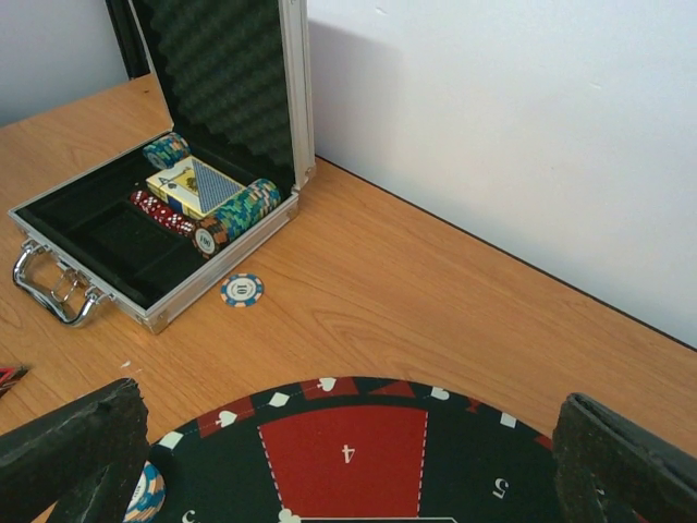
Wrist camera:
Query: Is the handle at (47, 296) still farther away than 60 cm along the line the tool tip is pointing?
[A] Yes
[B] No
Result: [B]
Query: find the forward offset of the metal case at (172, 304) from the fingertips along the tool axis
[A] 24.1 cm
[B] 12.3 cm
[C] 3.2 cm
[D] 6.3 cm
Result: [A]
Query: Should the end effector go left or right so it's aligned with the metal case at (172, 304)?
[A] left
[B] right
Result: [A]
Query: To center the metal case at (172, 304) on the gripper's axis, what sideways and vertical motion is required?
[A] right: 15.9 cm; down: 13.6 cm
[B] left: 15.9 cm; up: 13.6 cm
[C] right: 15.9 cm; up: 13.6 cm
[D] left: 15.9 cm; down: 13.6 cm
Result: [D]
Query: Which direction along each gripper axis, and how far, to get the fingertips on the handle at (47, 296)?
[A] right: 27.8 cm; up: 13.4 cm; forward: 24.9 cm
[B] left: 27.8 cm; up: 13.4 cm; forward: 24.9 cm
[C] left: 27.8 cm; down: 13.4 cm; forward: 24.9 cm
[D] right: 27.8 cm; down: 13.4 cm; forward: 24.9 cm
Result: [C]
